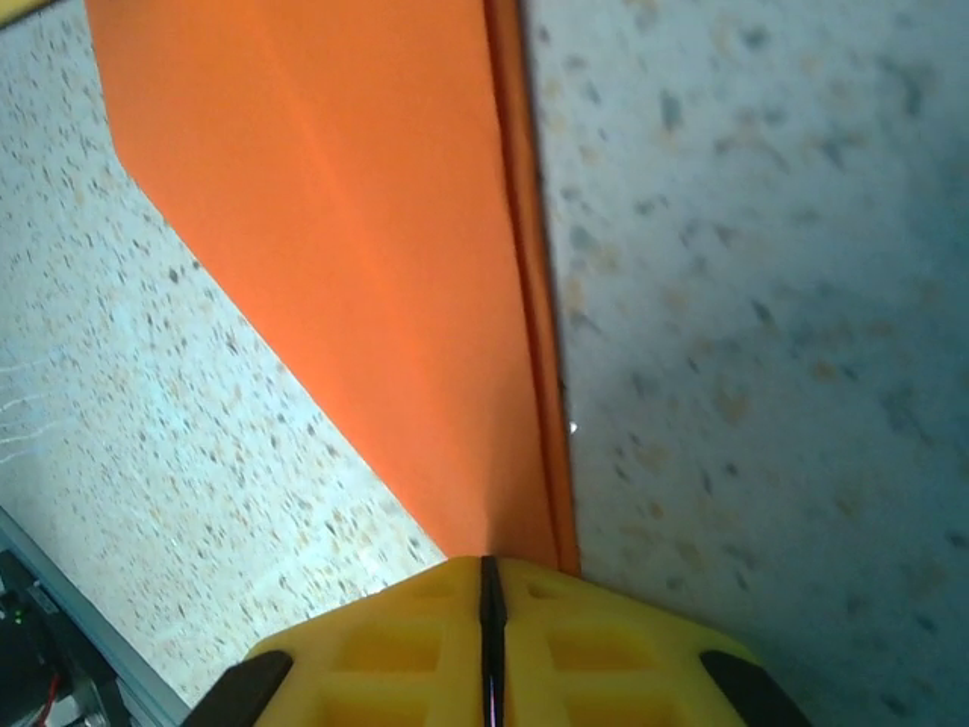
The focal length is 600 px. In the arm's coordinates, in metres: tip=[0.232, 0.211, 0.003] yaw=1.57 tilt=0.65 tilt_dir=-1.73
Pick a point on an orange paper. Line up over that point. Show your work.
Orange paper: pixel (335, 150)
Going straight down, the gripper lands at: (501, 584)
Gap right in the image ≈ -0.026 m
Gap up in the image ≈ 0.066 m
Image right, in the arm's axes = (cos(yaw), sin(yaw)) = (cos(1.57), sin(1.57)) = (0.001, 1.000)
Image up, in the arm's axes = (-sin(yaw), cos(yaw)) = (-1.000, 0.001)
Move = gap right × image right + gap up × image up = -0.026 × (0.001, 1.000) + 0.066 × (-1.000, 0.001) = (-0.066, -0.026) m
Goal = tip + move = (0.232, 0.211) + (-0.066, -0.026) = (0.166, 0.185) m
Length of the move = √((-0.066)² + (-0.026)²) = 0.071 m
Lined up before the move (within 0.02 m)? 0.071 ≥ 0.02, so no
